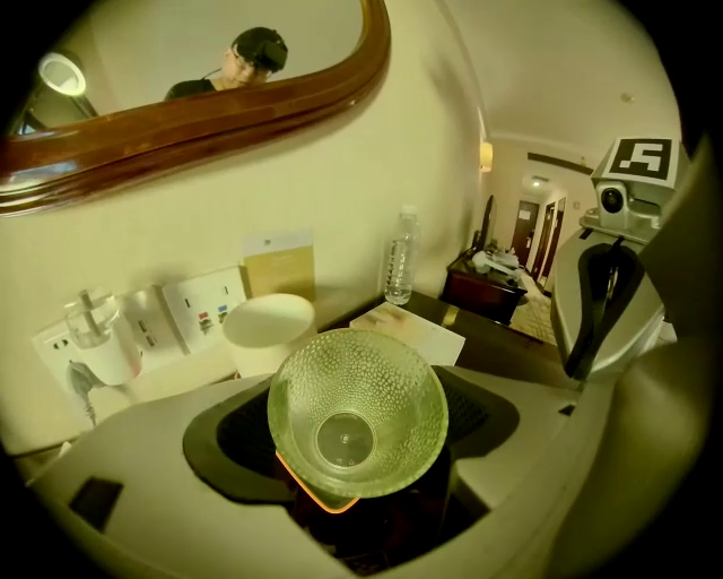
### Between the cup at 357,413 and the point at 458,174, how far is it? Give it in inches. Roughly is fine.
43

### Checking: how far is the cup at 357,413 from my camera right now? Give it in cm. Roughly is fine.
10

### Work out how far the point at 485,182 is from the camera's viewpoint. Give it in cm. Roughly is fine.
183

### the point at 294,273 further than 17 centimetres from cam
Yes

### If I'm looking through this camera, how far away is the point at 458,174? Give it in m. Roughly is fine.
0.73

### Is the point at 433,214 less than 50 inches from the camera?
Yes

